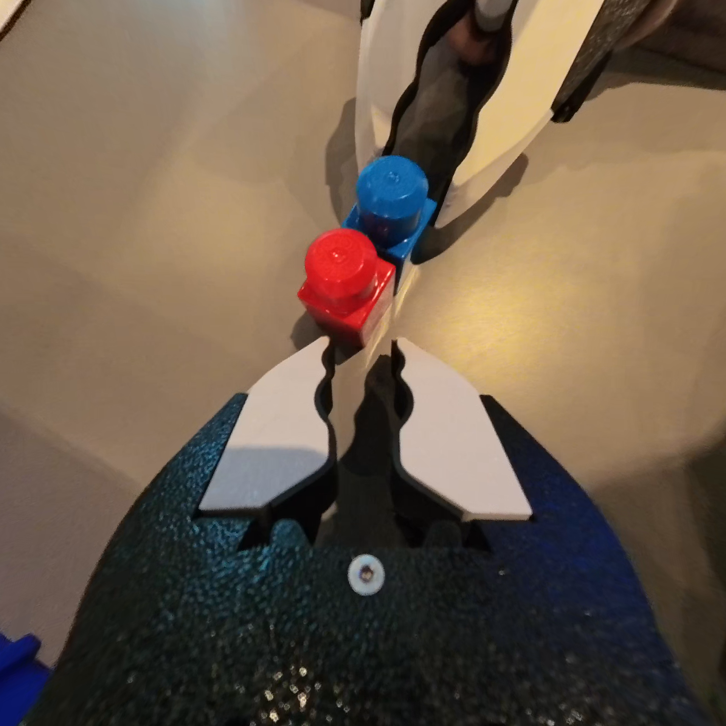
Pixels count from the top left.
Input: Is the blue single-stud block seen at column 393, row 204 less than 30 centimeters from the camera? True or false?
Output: true
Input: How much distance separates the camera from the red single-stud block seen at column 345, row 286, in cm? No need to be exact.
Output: 11 centimeters
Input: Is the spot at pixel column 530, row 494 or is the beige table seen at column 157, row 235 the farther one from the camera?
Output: the beige table seen at column 157, row 235
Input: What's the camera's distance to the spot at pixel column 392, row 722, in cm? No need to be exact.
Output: 4 centimeters
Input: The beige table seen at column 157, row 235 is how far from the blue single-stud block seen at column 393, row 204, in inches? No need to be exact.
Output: 6 inches
